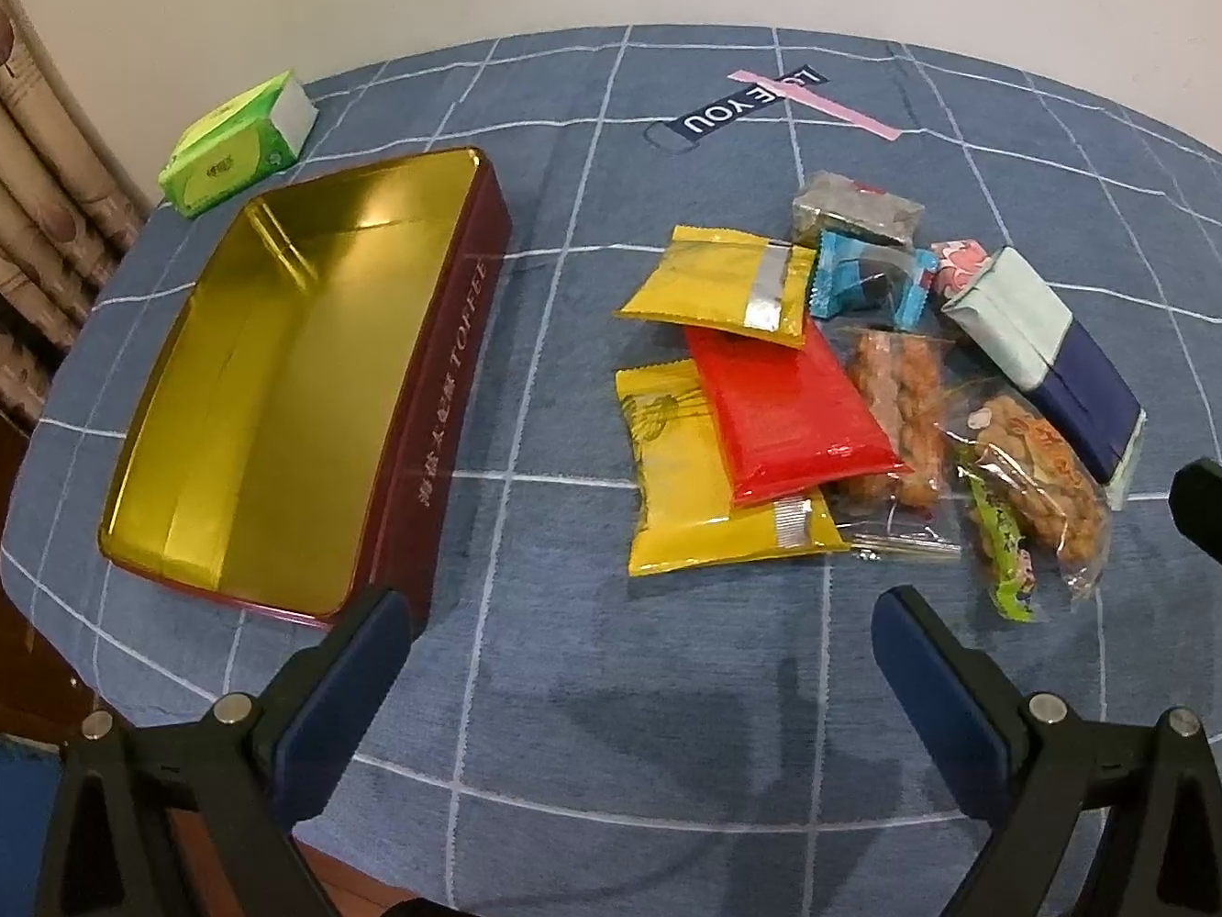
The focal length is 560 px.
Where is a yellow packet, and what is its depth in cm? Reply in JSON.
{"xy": [733, 281], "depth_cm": 21.8}
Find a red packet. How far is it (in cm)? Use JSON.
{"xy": [794, 426], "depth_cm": 18.9}
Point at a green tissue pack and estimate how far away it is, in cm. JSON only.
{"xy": [254, 136], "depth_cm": 33.2}
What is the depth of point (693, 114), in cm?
33.2
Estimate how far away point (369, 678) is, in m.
0.081
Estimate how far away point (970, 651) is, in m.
0.077
